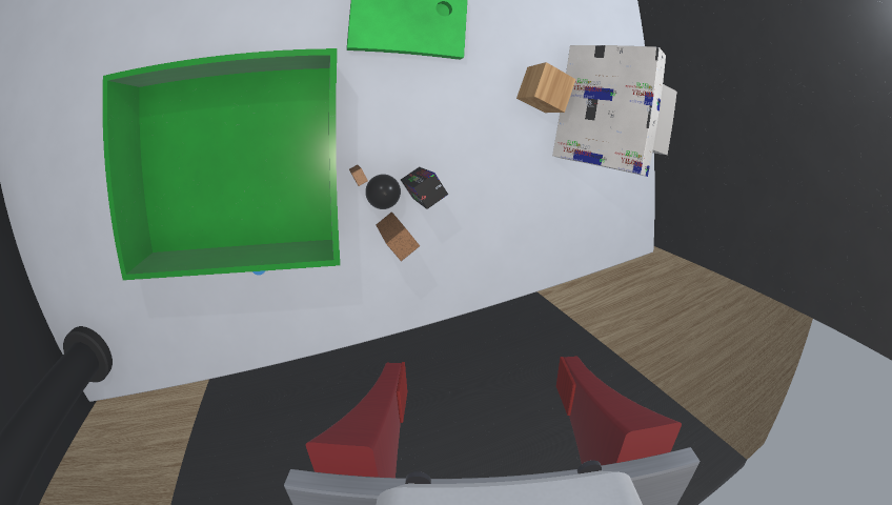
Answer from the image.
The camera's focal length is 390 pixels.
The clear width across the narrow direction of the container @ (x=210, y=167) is 21.1 centimeters.
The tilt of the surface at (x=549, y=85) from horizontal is 0 deg.
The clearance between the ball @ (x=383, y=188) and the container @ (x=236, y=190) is 3.6 centimeters.
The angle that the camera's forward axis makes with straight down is 25 deg.
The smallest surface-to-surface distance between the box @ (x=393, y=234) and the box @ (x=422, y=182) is 3.1 centimeters.
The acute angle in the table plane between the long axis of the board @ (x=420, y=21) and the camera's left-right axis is 4 deg.
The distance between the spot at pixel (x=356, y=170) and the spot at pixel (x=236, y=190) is 15.6 centimeters.
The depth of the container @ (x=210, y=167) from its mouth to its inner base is 8.2 centimeters.
